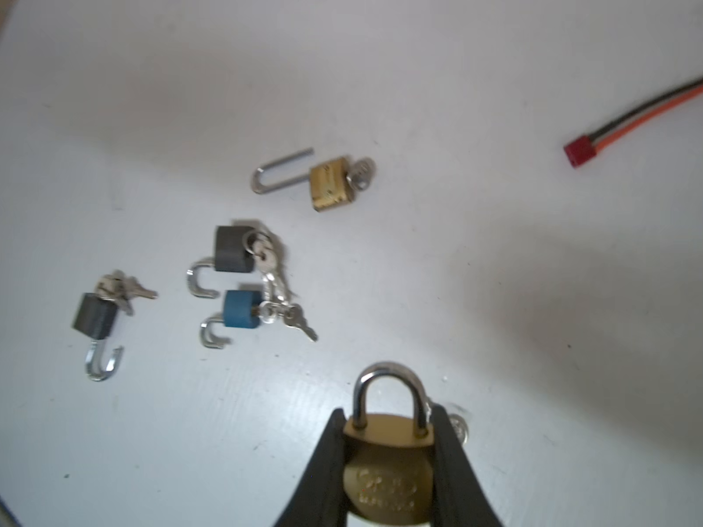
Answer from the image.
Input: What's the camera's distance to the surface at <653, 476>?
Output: Roughly 12.2 centimetres.
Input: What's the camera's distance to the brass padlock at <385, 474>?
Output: Roughly 6.7 centimetres.
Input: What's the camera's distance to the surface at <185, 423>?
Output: Roughly 23.6 centimetres.
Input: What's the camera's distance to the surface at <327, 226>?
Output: Roughly 20.9 centimetres.
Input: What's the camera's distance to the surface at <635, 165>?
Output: Roughly 13.8 centimetres.
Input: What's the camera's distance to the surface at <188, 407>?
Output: Roughly 23.6 centimetres.
